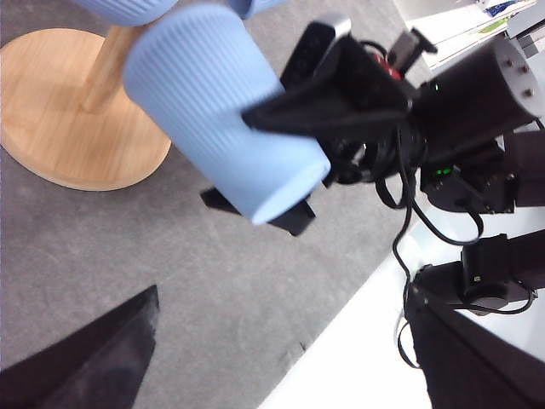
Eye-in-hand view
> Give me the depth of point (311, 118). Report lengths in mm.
197 mm
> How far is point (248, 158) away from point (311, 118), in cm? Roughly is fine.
4 cm
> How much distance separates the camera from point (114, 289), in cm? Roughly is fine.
32 cm
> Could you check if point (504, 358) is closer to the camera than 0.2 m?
yes
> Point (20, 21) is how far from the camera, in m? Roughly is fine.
0.33 m
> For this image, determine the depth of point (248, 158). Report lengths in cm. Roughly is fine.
19 cm
